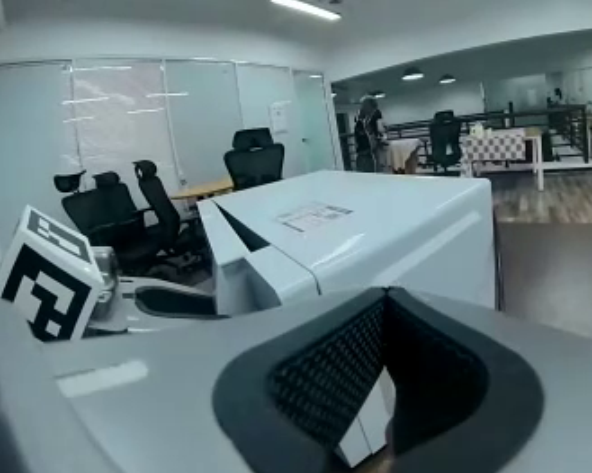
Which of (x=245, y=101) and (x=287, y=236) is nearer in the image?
(x=287, y=236)

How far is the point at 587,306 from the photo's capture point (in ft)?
1.024

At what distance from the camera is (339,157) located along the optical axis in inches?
212.11

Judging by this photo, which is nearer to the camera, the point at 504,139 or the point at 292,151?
the point at 504,139

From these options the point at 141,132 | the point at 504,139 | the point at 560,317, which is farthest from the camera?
the point at 141,132

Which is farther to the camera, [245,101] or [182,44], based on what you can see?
[245,101]

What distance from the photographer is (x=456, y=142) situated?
3.180 m

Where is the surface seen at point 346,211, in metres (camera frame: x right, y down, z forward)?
(0.055, -0.027, 0.302)

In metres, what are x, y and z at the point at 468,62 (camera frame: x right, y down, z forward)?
(3.317, -3.436, 3.911)

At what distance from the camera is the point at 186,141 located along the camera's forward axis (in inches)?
136.50

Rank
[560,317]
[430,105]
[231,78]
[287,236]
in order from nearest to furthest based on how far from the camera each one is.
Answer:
[287,236] → [560,317] → [231,78] → [430,105]

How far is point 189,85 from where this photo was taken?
3.339 metres

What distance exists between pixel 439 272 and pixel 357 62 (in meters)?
5.283

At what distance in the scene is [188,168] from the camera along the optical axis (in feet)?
11.636

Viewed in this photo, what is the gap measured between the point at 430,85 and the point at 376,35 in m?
1.873

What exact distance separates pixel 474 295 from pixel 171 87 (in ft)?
12.875

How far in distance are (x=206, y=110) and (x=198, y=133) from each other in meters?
0.341

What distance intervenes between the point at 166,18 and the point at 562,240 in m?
4.383

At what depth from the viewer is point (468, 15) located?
2.623 m

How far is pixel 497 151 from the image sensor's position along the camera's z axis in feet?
8.058

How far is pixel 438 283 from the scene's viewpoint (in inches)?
9.85

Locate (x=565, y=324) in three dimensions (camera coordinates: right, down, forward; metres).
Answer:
(0.413, 0.182, 0.313)

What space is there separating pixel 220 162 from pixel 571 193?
4.560 m
